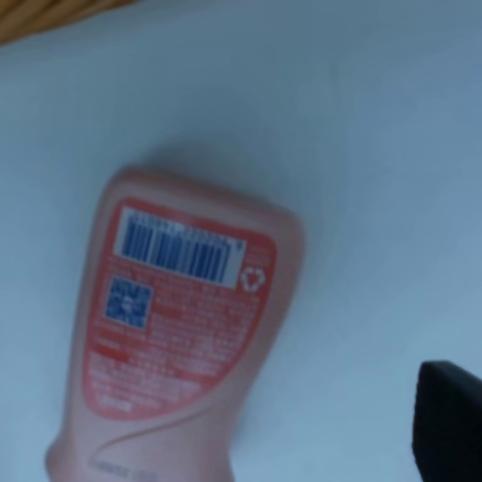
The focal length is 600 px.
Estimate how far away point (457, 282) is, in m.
0.17
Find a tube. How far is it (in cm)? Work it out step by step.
Position in the image: (182, 320)
Edge pixels: (75, 320), (265, 358)
Size in the image = √((265 − 75)² + (358 − 320)²) = 194 px
Real size ≈ 5.3 cm
Distance = focal length × real size ÷ size in the image = 600 × 5.3 ÷ 194 = 16.4 cm
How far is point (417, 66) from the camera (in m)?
0.17
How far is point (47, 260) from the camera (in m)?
0.18
